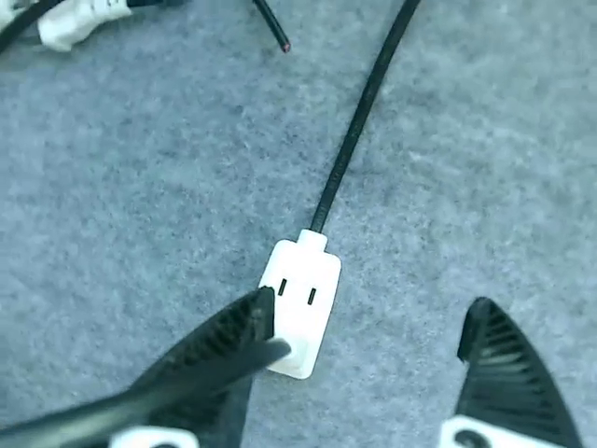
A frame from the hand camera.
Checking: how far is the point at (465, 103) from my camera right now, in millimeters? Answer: About 169 millimeters.
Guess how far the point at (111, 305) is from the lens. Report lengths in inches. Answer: About 7.6 inches.
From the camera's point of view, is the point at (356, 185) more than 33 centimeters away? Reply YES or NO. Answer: NO.
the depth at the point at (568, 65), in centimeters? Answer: About 16.4 centimeters from the camera.
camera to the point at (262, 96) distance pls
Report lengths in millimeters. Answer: 178 millimeters or so.
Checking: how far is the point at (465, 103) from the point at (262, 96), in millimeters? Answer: Around 83 millimeters.
